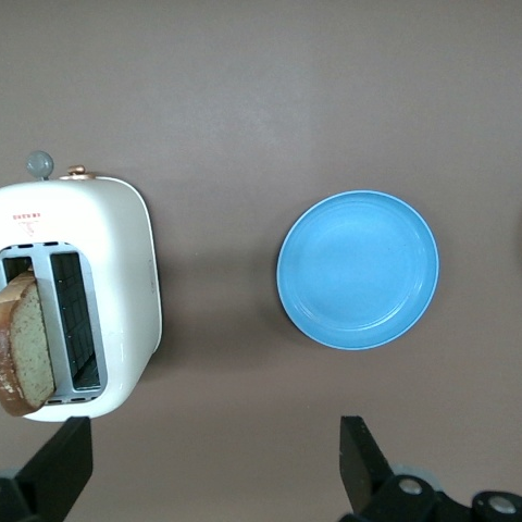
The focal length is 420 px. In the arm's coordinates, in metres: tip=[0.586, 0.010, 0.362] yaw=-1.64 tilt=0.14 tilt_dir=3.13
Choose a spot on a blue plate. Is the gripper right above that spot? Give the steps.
Blue plate: at (357, 271)
Where the gripper would land: (232, 249)
Gap right in the image ≈ 0.155 m
Gap up in the image ≈ -0.030 m
Image right, in the arm's axes = (cos(yaw), sin(yaw)) = (cos(-1.64), sin(-1.64)) = (-0.069, -0.998)
Image up, in the arm's axes = (-sin(yaw), cos(yaw)) = (0.998, -0.069)
Move = gap right × image right + gap up × image up = 0.155 × (-0.069, -0.998) + (-0.030) × (0.998, -0.069) = (-0.041, -0.153) m
Target = tip + move = (0.586, 0.010) + (-0.041, -0.153) = (0.545, -0.143) m
Length of the move = √((-0.041)² + (-0.153)²) = 0.158 m
Lined up (within 0.02 m)? 0.158 ≥ 0.02, so no
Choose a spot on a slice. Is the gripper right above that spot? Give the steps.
Slice: at (14, 337)
Where the gripper would land: (232, 249)
Gap right in the image ≈ -0.165 m
Gap up in the image ≈ -0.024 m
Image right, in the arm's axes = (cos(yaw), sin(yaw)) = (cos(-1.64), sin(-1.64)) = (-0.069, -0.998)
Image up, in the arm's axes = (-sin(yaw), cos(yaw)) = (0.998, -0.069)
Move = gap right × image right + gap up × image up = -0.165 × (-0.069, -0.998) + (-0.024) × (0.998, -0.069) = (-0.013, 0.166) m
Target = tip + move = (0.586, 0.010) + (-0.013, 0.166) = (0.573, 0.176) m
Length of the move = √((-0.013)² + 0.166²) = 0.167 m
Lined up (within 0.02 m)? 0.167 ≥ 0.02, so no
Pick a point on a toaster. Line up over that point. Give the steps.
Toaster: at (77, 228)
Where the gripper would land: (232, 249)
Gap right in the image ≈ -0.128 m
Gap up in the image ≈ 0.051 m
Image right, in the arm's axes = (cos(yaw), sin(yaw)) = (cos(-1.64), sin(-1.64)) = (-0.069, -0.998)
Image up, in the arm's axes = (-sin(yaw), cos(yaw)) = (0.998, -0.069)
Move = gap right × image right + gap up × image up = -0.128 × (-0.069, -0.998) + 0.051 × (0.998, -0.069) = (0.060, 0.124) m
Target = tip + move = (0.586, 0.010) + (0.060, 0.124) = (0.646, 0.134) m
Length of the move = √(0.060² + 0.124²) = 0.138 m
Already lined up (within 0.02 m)? 0.138 ≥ 0.02, so no
